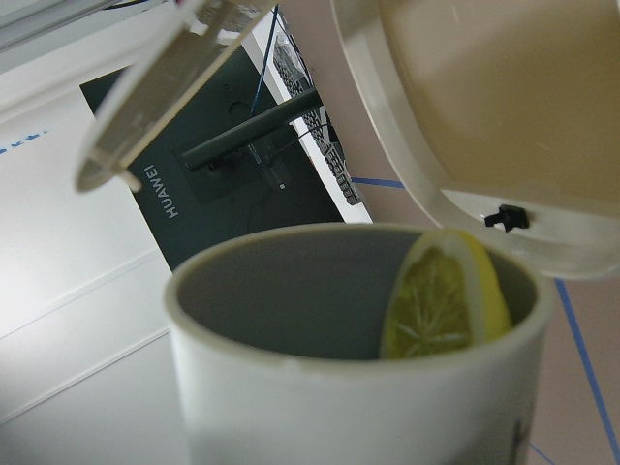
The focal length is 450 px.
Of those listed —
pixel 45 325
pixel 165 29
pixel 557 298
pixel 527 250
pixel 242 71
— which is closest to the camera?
pixel 165 29

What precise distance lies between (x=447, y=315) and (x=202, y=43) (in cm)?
11.3

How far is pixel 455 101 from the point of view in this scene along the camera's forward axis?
7.78 inches

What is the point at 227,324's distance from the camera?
125 millimetres

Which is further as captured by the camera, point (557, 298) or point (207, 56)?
point (557, 298)

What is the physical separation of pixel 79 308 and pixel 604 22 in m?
2.722

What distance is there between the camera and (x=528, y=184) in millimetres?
157

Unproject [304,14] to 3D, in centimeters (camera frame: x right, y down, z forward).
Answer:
(-0.9, -28.6, 58.9)

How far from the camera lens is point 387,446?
0.072 metres

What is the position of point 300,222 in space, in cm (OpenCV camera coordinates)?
(-1.9, -1.6, 81.5)

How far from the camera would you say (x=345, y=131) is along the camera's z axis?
67.0 centimetres

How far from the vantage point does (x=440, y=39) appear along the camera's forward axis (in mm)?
194

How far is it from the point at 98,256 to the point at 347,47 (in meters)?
2.577

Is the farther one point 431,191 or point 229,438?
point 431,191

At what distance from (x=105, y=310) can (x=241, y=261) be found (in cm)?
266.4

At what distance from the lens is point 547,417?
523mm

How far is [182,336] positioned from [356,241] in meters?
0.066

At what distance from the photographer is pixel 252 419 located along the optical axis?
7.8 centimetres

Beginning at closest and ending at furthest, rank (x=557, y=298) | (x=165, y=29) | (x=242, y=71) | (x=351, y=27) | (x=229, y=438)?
(x=229, y=438), (x=165, y=29), (x=351, y=27), (x=557, y=298), (x=242, y=71)

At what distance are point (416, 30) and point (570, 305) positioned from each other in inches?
11.43

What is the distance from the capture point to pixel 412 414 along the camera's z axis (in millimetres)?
71

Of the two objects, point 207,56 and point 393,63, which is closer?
point 207,56

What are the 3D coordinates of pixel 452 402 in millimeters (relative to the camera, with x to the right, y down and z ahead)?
(23, 28, 73)
